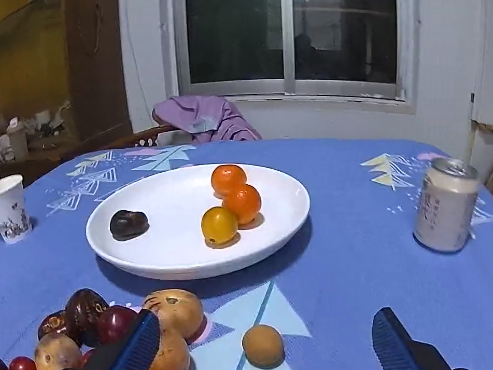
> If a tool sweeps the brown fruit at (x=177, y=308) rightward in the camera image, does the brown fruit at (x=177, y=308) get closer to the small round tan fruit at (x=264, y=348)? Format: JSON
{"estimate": "yes"}
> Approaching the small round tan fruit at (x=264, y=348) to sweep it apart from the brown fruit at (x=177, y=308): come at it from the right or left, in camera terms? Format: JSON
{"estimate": "left"}
